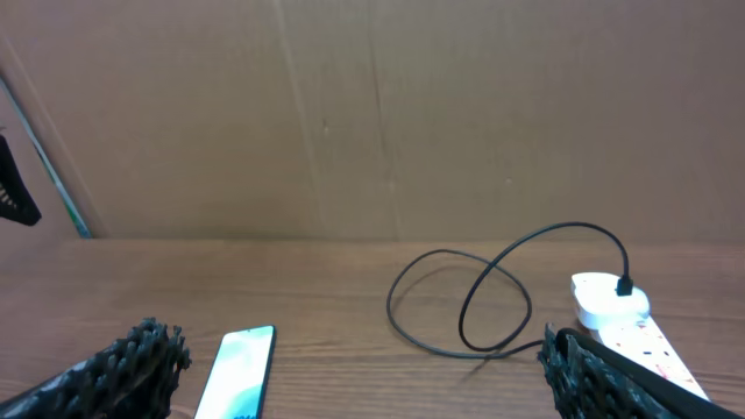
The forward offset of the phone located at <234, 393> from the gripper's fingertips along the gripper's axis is 0.234 meters.
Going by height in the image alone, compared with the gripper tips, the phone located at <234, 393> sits lower.
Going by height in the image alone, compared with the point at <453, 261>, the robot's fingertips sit lower.
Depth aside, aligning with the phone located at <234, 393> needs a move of 0.158 meters to the left and 0.306 meters down.
